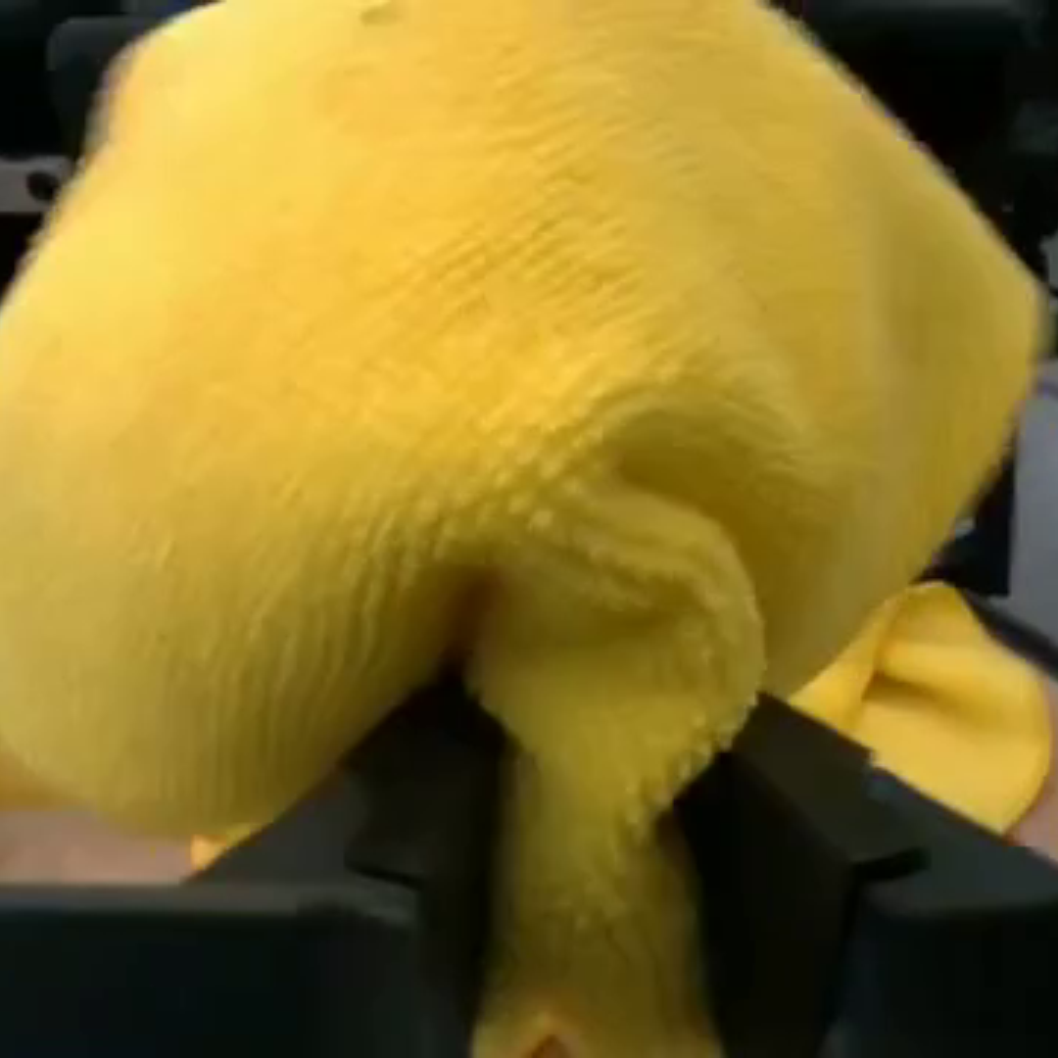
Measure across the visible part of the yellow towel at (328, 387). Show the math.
Actual span: about 9.1 cm
Opposite edges: (39, 247), (848, 640)
Apparent span = sqrt((848 - 39)^2 + (640 - 247)^2) = 899 px
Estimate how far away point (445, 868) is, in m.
0.064
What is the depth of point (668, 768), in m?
0.081
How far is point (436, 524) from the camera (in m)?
0.076
